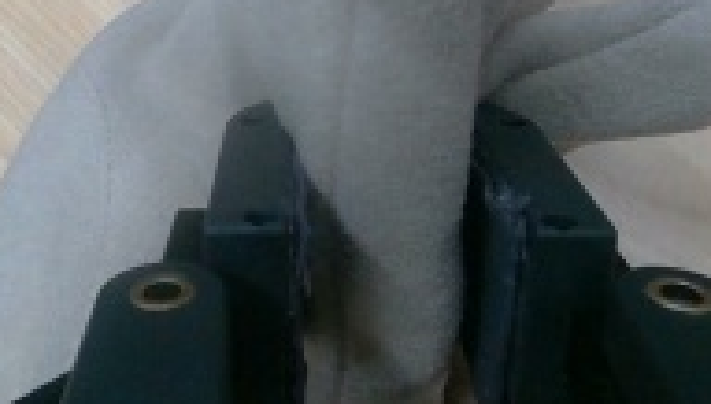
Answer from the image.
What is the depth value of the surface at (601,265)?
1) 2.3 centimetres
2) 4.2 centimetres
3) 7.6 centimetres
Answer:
3)
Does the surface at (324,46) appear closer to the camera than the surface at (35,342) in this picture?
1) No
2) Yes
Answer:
2)
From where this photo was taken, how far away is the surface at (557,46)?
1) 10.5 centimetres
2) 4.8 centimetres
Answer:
1)
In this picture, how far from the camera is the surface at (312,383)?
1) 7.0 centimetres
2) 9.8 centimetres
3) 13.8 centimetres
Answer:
2)
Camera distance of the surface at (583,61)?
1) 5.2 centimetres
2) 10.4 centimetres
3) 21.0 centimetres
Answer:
2)
